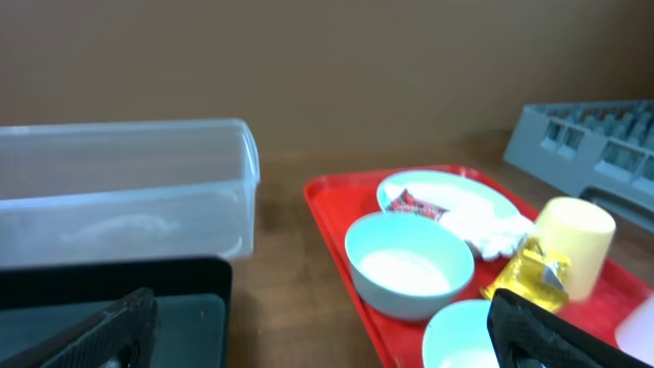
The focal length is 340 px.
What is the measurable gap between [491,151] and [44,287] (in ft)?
2.349

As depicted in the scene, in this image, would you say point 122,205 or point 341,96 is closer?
point 122,205

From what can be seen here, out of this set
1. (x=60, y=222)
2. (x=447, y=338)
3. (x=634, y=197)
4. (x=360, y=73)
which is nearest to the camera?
(x=447, y=338)

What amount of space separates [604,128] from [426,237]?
513mm

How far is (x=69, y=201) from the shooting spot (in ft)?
0.920

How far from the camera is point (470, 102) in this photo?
683 mm

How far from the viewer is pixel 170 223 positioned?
322 mm

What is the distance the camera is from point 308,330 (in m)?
0.296

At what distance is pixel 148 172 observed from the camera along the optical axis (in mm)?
454

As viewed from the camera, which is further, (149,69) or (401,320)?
(149,69)

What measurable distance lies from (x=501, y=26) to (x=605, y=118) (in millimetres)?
264

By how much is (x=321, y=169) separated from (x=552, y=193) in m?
0.377

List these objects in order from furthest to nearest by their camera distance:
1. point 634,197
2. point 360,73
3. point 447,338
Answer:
point 360,73
point 634,197
point 447,338

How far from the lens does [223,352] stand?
0.865 feet

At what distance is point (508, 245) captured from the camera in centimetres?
36.0

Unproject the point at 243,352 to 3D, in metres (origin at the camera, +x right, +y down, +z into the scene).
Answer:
(-0.068, 0.137, 0.275)

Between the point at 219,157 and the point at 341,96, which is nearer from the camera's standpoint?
the point at 219,157

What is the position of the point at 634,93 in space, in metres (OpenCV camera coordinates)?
(0.711, -0.210, 0.783)

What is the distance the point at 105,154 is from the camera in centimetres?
43.0

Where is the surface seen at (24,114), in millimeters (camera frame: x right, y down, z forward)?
(-449, -104, 501)

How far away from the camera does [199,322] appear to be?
293mm

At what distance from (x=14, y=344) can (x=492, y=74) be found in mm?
774

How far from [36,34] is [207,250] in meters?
0.397
